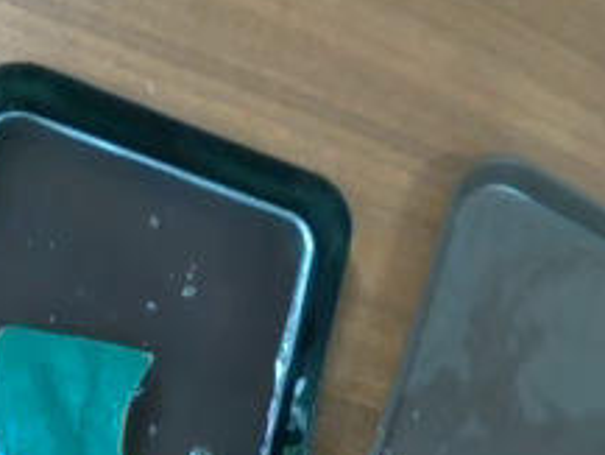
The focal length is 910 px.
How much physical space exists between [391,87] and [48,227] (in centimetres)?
22.3

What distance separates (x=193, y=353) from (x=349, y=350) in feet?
0.28

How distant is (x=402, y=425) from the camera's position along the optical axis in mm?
461

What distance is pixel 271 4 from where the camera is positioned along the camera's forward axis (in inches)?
21.02

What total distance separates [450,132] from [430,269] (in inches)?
3.73

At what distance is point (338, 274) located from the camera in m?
0.45

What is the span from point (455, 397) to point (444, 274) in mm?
69

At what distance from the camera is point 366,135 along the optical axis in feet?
1.72

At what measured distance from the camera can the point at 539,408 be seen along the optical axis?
49.5 centimetres

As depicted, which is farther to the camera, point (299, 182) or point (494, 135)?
point (494, 135)

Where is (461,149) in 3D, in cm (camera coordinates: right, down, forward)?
(9.6, -4.7, 54.5)

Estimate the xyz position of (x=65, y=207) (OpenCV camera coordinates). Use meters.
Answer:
(-0.112, -0.009, 0.434)

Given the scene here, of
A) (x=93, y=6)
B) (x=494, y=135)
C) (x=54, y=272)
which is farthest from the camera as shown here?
(x=494, y=135)

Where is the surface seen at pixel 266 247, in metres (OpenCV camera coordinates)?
(-0.018, 0.010, 0.464)

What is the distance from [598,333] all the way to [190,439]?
25.6 centimetres

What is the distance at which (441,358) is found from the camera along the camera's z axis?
483 mm

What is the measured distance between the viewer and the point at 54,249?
0.42m

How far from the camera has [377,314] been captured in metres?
0.48

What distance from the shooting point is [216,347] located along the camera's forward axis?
43.6cm

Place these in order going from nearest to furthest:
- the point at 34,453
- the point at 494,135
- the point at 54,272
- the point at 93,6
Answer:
the point at 34,453, the point at 54,272, the point at 93,6, the point at 494,135

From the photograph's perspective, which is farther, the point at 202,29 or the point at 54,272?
the point at 202,29

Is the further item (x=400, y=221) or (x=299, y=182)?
(x=400, y=221)
